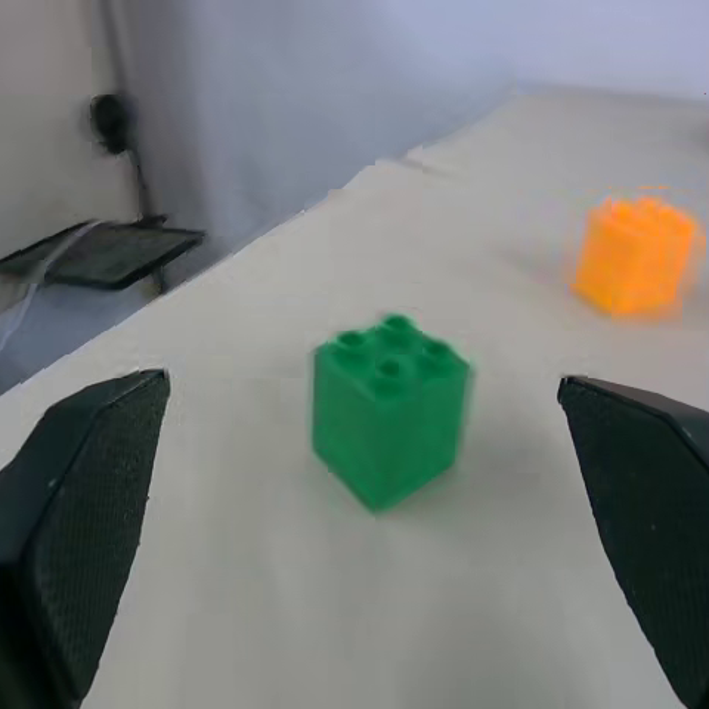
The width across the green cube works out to 0.051 m.
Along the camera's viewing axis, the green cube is 0.147 m out.
